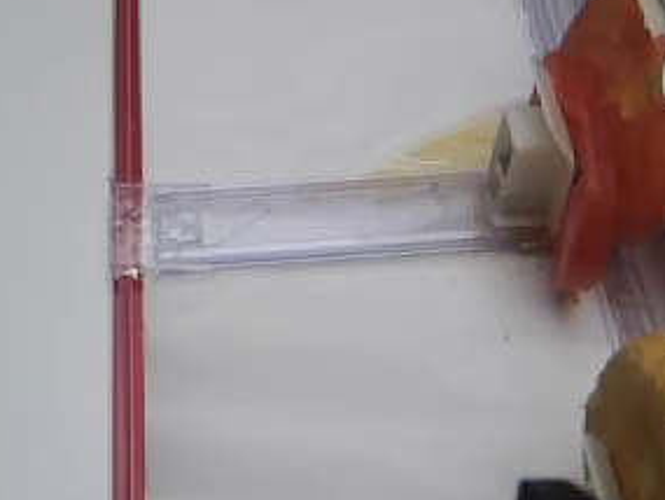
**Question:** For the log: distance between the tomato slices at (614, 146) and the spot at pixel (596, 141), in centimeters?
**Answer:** 0.7 centimetres

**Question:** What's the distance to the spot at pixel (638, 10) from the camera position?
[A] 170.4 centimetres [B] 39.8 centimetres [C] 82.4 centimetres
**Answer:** B

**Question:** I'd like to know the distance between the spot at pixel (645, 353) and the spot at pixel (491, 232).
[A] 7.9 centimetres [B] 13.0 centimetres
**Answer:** B

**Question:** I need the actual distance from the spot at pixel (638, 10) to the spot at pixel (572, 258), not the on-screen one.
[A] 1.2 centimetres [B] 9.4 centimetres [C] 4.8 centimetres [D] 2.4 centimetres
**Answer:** B

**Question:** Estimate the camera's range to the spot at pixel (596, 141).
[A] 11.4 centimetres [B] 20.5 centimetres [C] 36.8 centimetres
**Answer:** C

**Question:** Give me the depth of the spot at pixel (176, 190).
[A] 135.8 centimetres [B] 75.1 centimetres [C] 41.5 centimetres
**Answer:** C

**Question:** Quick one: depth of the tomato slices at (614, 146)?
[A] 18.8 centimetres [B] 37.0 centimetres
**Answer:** B

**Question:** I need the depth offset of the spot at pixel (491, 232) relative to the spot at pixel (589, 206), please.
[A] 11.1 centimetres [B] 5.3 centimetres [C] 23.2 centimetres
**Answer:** B

